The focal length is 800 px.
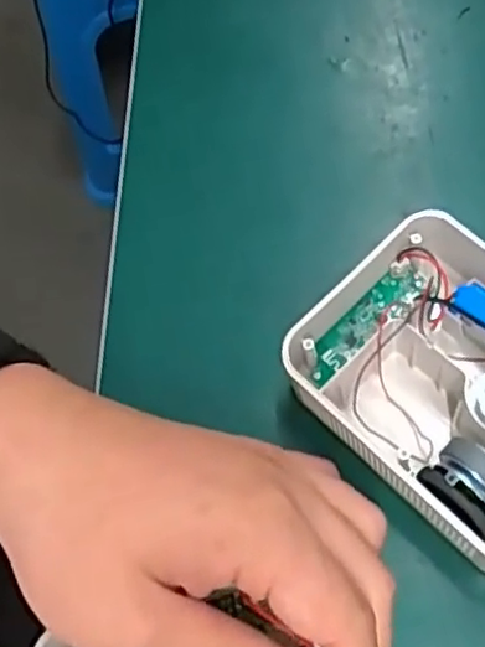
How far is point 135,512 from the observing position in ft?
0.89

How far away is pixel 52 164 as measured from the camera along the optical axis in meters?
1.32

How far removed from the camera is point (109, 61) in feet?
3.33

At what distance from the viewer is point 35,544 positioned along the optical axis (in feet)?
0.92

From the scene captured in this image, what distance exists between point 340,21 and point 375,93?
55 mm

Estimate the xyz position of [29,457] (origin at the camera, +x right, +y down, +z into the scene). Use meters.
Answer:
(-0.069, 0.043, 0.281)

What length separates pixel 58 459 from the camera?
0.28 metres

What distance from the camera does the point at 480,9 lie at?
440 millimetres

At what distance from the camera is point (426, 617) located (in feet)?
1.06

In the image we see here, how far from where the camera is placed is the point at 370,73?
43.2cm

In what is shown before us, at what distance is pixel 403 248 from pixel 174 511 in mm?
156

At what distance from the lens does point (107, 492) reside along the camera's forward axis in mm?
276

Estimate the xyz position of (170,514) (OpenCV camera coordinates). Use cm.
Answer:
(-2.2, 6.0, 26.8)

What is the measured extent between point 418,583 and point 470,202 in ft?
0.60

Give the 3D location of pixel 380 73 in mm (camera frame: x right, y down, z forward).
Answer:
(76, -139, 431)
